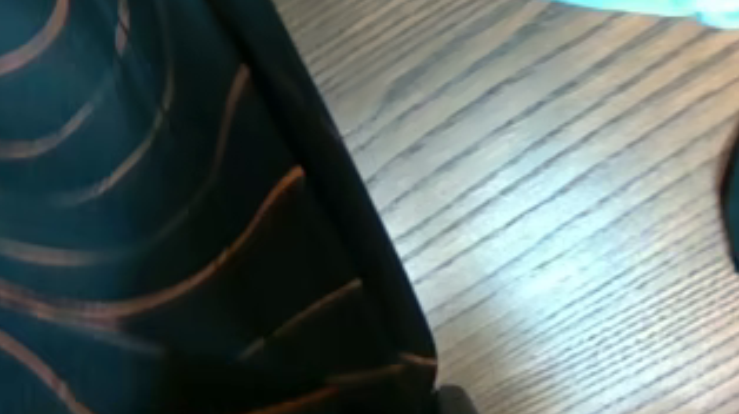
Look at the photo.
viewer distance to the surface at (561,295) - 27.2 cm
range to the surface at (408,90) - 23.7 cm
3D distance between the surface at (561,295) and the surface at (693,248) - 4.9 cm
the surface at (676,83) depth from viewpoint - 23.8 cm
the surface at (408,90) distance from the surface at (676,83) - 8.6 cm
